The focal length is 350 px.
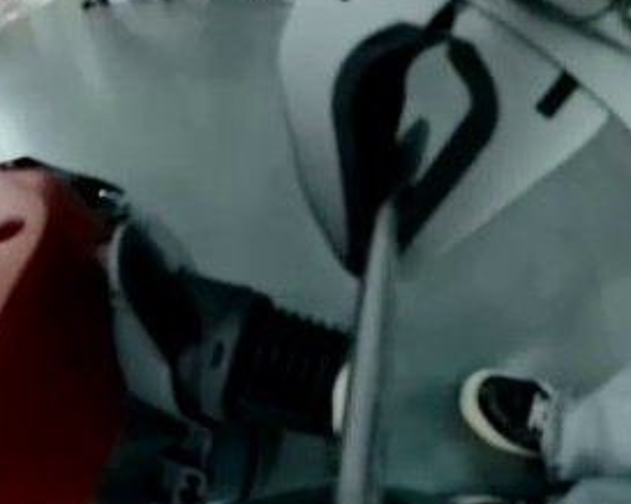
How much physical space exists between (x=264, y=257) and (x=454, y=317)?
35.5 cm

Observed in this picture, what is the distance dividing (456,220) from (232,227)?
61.5cm

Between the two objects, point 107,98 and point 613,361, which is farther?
point 107,98

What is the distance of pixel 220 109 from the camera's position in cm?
92.2

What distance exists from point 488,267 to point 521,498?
1.336 feet

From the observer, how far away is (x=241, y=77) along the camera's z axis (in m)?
1.026

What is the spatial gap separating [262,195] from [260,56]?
646mm

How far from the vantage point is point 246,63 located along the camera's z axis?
1.077 metres

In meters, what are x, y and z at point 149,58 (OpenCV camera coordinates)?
(-0.576, -0.682, 1.125)

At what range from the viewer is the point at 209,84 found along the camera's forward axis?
1.003 metres

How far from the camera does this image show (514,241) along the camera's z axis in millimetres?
643

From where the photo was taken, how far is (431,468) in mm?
418

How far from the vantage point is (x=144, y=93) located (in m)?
0.987

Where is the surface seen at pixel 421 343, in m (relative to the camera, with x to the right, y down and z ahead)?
(0.173, 0.146, 0.533)

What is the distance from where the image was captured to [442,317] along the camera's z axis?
1.827 ft

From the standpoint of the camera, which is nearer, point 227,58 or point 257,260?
point 257,260

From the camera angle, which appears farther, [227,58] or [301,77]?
[227,58]
